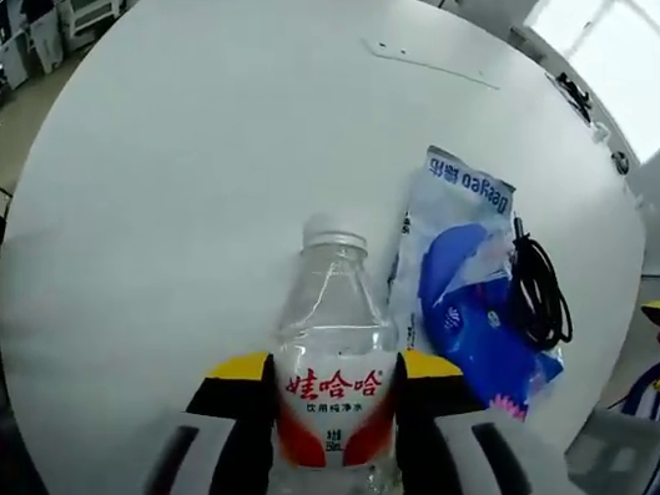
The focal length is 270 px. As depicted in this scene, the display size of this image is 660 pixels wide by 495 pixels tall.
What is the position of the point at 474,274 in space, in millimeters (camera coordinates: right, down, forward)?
(90, 18, 147)

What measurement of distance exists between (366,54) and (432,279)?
30.6 cm

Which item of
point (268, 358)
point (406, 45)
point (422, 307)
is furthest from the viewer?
point (406, 45)

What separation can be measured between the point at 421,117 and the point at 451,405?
0.887 ft

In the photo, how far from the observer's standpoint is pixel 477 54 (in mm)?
440

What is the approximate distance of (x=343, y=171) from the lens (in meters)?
0.197

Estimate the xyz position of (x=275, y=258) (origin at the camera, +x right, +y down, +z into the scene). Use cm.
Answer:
(-3.4, 0.7, 16.0)

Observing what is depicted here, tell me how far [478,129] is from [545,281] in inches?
8.01

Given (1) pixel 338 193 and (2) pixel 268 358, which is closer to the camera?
(2) pixel 268 358

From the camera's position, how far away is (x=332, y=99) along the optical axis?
228mm

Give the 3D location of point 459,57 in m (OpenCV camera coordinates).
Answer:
(0.259, -0.377, 0.381)

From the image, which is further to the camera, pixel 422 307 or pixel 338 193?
pixel 338 193

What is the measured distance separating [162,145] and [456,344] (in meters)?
0.258

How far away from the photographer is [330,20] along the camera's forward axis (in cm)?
31.5

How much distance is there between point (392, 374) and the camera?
93 millimetres

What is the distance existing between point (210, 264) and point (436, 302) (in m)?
0.137

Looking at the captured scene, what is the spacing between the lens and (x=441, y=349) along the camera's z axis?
0.477 feet

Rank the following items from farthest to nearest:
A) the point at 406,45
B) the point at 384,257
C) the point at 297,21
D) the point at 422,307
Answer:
the point at 406,45 > the point at 297,21 > the point at 384,257 > the point at 422,307

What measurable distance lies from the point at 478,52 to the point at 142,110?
0.710 m

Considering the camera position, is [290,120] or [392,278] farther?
[290,120]

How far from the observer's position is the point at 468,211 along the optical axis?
195mm

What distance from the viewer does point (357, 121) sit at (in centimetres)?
22.2

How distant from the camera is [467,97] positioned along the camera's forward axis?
305 mm
